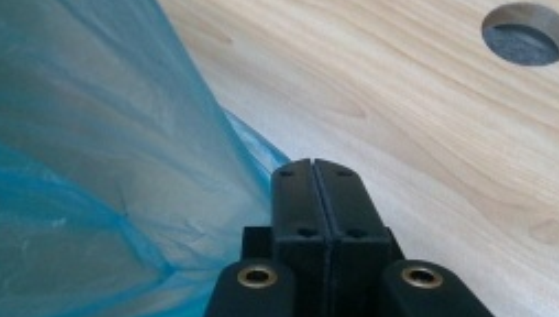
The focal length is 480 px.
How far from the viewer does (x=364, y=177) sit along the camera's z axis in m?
0.247

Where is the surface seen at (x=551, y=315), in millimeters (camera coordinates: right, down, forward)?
(117, 68, 205)

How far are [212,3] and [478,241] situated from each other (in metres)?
0.220

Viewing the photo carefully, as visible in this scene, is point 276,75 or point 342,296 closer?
point 342,296

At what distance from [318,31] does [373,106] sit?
0.065m

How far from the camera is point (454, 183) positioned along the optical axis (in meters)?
0.241

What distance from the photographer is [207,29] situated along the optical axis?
0.310m

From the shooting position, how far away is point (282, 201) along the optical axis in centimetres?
9.5

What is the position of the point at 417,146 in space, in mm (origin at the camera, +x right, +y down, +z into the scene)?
(72, -6, 253)

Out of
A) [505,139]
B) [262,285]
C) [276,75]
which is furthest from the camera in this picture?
[276,75]

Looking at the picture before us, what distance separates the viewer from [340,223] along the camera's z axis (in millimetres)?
87

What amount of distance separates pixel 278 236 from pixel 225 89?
0.212m

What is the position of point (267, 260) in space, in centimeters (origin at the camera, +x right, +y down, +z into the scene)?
(-0.2, 1.7, 7.7)

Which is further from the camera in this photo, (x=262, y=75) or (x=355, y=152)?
(x=262, y=75)

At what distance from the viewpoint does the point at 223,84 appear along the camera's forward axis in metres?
0.285

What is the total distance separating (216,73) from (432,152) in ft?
0.435

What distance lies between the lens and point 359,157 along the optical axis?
0.253 m

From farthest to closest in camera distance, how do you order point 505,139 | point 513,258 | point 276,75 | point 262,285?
point 276,75
point 505,139
point 513,258
point 262,285

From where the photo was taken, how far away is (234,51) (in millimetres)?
298

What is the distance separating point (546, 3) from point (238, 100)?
195 mm

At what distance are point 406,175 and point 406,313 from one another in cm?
18.7

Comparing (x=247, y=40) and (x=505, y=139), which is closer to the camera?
(x=505, y=139)

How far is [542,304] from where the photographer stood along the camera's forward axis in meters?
0.208
